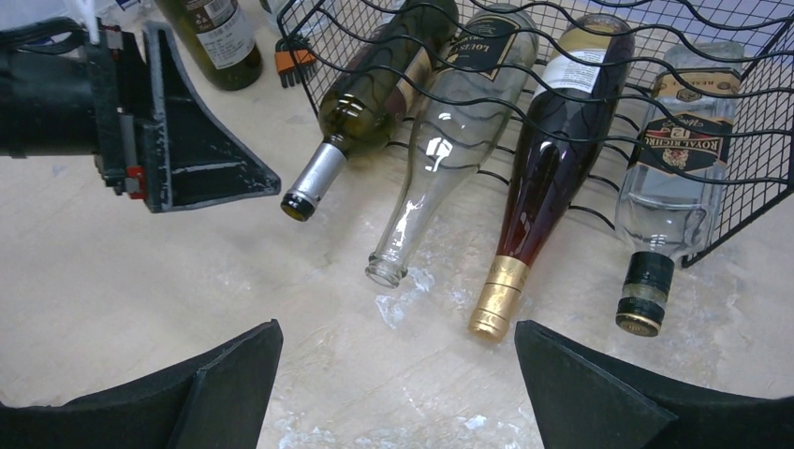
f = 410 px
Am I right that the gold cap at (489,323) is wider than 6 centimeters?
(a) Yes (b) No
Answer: b
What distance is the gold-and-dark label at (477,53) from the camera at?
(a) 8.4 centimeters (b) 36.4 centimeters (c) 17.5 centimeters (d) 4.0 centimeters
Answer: b
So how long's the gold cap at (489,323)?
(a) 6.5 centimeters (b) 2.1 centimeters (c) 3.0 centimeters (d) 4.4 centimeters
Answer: a
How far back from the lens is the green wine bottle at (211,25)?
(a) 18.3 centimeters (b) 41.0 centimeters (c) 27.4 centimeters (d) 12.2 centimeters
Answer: b
